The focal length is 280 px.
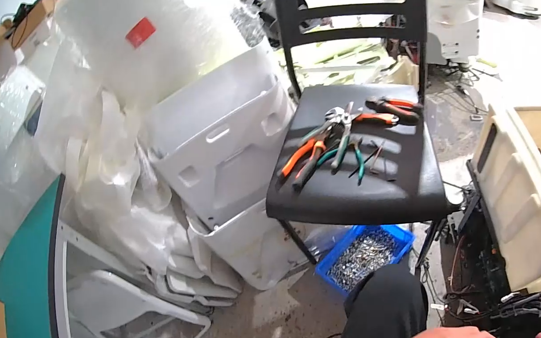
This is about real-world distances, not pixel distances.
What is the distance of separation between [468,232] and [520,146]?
354 millimetres

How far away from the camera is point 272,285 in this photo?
0.94m

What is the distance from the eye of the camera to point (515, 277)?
33.5cm

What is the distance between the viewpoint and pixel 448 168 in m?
0.96

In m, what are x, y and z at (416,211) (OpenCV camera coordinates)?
(0.296, 0.086, 0.504)

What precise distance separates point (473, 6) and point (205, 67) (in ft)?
4.08

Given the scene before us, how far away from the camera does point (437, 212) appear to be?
19.32 inches

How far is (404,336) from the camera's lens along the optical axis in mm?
323

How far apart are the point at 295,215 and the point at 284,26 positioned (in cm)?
46.7

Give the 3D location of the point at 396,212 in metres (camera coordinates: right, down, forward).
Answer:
(0.257, 0.089, 0.520)

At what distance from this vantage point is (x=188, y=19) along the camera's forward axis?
604 mm

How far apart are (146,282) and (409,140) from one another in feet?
2.60

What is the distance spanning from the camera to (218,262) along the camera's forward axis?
831mm

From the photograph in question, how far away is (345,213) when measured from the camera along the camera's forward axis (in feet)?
1.85

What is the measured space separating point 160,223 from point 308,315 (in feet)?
1.85

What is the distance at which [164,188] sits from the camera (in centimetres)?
79.5

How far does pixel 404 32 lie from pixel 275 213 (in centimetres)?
56.4

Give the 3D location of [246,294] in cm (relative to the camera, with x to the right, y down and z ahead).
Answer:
(-11.1, 45.8, 95.7)
